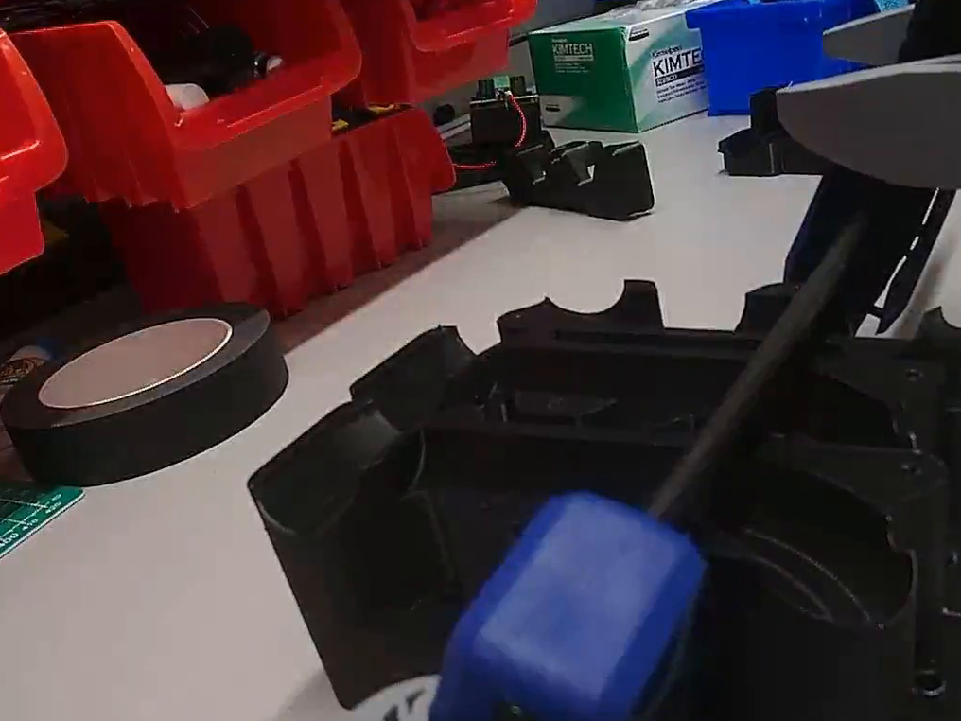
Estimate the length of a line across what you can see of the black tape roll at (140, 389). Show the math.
Actual span ~ 10.4 cm
Edges: (12, 440), (280, 351)
Apparent span = sqrt((280 - 12)**2 + (440 - 351)**2) = 282 px
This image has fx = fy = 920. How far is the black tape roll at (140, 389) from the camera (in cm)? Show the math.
Distance from the camera = focal length * actual span / apparent span = 920 * 10.4 / 282 = 33.9 cm
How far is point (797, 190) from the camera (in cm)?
46.9
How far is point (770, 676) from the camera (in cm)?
14.0
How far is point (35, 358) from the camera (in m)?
0.42
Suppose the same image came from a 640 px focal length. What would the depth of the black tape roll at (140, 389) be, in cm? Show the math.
Distance from the camera = focal length * actual span / apparent span = 640 * 10.4 / 282 = 23.6 cm
